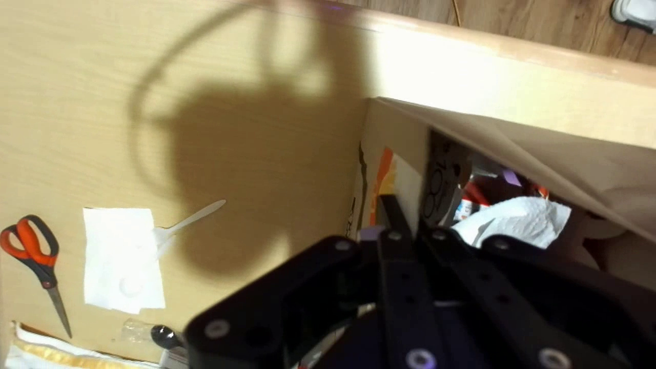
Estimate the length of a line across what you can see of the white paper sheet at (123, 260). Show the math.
Actual size: about 11.0 cm
Edges: (85, 261), (155, 260)
Size in the image = sqrt((155 - 85)^2 + (261 - 260)^2) = 70 px
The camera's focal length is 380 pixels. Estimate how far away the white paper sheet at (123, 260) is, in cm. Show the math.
Depth = focal length * actual size / size in the image = 380 * 11.0 / 70 = 59.7 cm
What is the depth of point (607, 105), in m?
0.479
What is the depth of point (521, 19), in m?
1.172
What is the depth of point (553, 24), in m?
1.175
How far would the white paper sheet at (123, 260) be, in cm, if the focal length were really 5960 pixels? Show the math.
Depth = focal length * actual size / size in the image = 5960 * 11.0 / 70 = 936.6 cm
